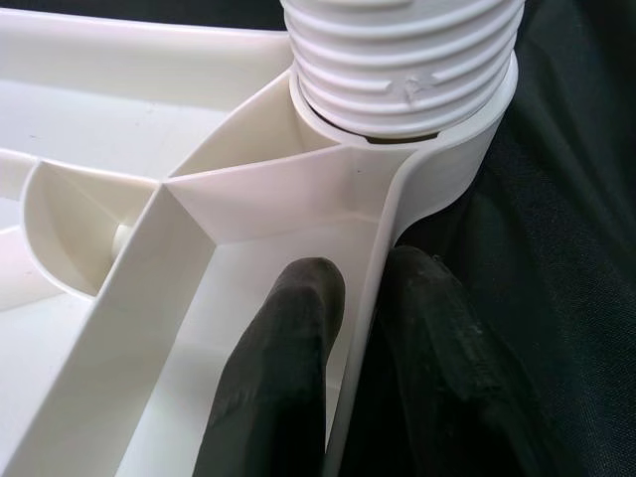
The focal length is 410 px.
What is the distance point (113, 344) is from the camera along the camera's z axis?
4.16 inches

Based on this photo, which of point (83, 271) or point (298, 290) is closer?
point (298, 290)

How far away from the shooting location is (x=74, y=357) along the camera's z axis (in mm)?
94

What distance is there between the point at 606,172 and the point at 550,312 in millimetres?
53

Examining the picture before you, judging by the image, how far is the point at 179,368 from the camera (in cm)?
12.6

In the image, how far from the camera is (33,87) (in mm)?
191

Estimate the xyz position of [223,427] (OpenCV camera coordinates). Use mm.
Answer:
(-14, 27, 57)

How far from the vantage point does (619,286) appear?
0.375ft

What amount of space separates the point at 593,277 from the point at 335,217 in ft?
0.26

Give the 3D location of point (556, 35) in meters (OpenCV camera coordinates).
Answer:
(0.095, -0.082, 0.162)

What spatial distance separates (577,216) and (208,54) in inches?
5.58

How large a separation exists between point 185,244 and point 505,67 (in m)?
0.10

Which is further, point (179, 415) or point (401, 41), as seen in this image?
point (179, 415)

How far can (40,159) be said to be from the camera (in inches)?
5.25

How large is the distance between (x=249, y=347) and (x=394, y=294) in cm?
3.1

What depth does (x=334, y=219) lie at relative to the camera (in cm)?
13.0

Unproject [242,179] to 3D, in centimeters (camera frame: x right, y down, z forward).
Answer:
(-2.2, -1.6, 11.3)

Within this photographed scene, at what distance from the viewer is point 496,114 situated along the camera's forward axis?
0.10m

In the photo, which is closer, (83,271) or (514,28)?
(514,28)

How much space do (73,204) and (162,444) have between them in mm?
79

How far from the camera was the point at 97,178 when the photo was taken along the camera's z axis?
0.425ft
